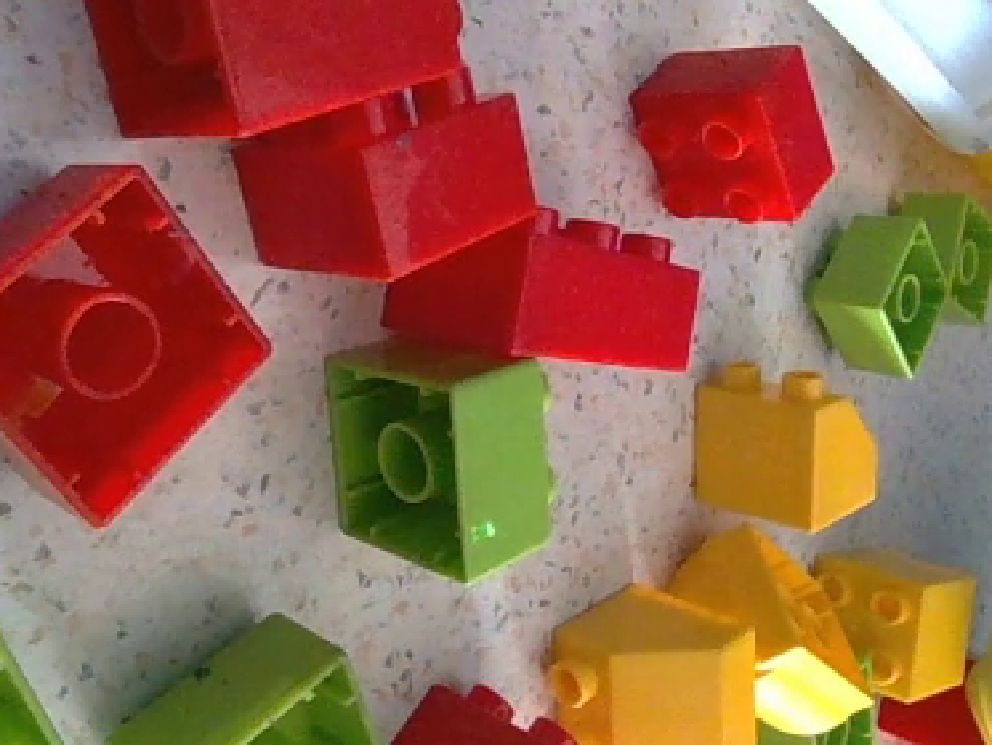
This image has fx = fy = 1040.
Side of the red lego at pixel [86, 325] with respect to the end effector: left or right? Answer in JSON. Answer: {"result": "left"}
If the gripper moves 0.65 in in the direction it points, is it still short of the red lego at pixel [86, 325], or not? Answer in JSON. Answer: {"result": true}
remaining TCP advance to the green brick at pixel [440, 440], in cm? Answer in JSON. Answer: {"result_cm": 6.3}
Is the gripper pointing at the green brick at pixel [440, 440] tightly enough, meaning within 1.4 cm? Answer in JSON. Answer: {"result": false}
